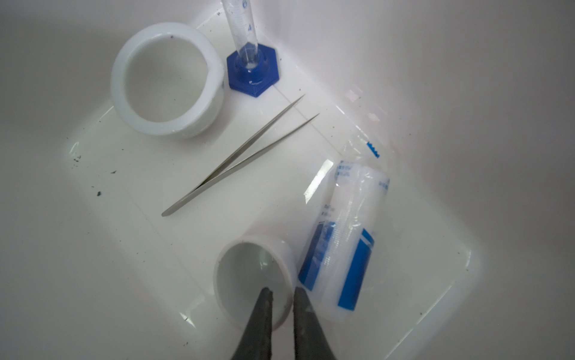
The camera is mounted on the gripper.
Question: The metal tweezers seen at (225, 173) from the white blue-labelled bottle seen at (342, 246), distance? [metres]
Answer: About 0.09 m apart.

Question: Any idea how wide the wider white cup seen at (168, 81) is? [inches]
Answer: 3 in wide.

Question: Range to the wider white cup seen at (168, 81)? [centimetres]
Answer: Roughly 14 cm.

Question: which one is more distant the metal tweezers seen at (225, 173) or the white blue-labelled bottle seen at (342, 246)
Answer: The metal tweezers is more distant.

